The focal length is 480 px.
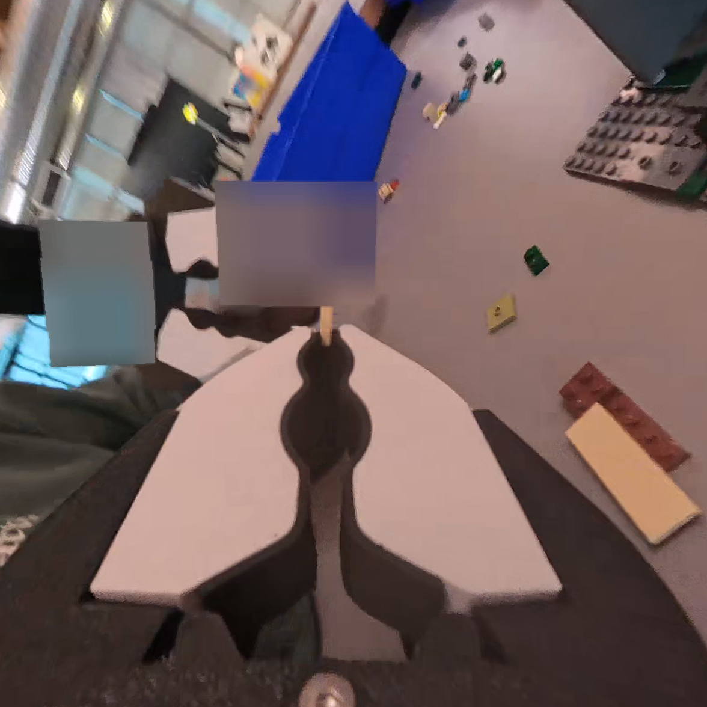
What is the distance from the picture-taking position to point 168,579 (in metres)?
0.063

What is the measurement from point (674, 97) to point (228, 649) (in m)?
0.263

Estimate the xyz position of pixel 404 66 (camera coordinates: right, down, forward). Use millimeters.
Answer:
(60, -356, 615)

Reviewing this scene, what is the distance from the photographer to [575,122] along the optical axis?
275 mm

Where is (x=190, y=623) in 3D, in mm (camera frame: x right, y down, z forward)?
(-20, 33, 58)

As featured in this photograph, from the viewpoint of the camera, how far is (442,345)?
28.9 centimetres

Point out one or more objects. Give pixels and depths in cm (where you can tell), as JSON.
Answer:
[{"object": "long tan plate", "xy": [327, 320]}, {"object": "reddish-brown plate", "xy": [624, 416], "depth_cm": 17.0}]

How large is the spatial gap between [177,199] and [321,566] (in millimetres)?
226

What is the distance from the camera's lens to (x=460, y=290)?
300mm

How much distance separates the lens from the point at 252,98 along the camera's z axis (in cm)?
289.4

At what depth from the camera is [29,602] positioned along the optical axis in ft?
0.195

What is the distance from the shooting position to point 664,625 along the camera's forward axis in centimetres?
6.2

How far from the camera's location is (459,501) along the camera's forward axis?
0.077m
